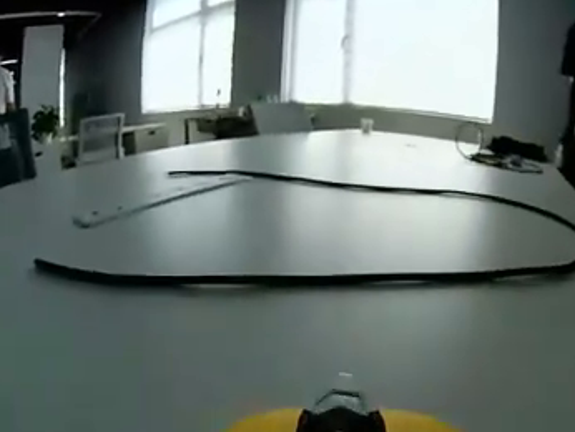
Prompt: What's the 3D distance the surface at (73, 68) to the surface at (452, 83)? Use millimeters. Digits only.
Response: 6601

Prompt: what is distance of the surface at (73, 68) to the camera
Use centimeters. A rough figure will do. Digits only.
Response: 548

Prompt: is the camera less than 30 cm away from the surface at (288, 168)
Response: Nope.

